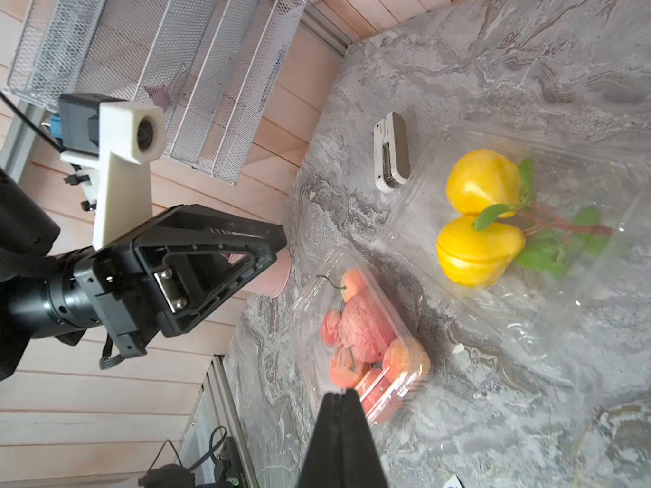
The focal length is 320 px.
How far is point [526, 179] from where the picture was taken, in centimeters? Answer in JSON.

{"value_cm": 25.1}

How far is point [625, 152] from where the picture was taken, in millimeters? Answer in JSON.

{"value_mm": 223}

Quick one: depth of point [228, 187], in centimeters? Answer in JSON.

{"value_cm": 69.2}

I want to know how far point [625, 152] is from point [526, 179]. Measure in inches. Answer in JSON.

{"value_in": 2.6}

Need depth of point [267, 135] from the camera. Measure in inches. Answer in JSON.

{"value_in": 27.4}

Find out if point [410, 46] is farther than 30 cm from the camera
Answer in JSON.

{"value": true}

